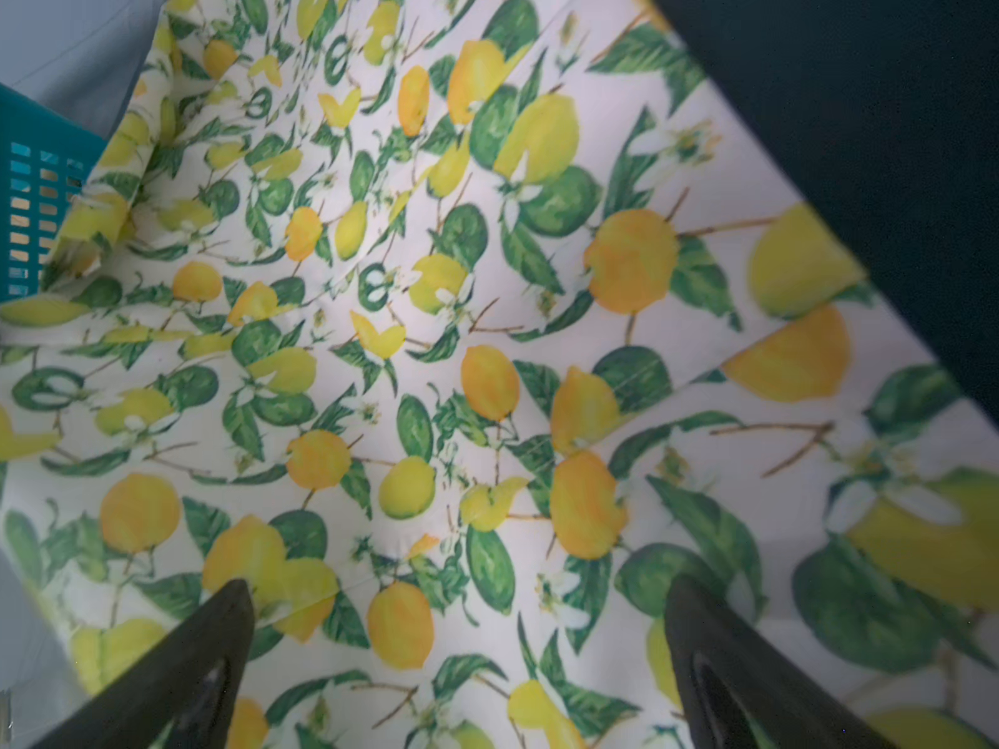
The lateral move that lines the hand up with the teal basket @ 35,154 is twenty-eight centimetres to the left.
The fingertips would draw even with the cloth @ 451,352 after a forward move of seven centimetres.
Moving straight along its axis, the tool tip reaches the level of the teal basket @ 35,154 after twenty-five centimetres.
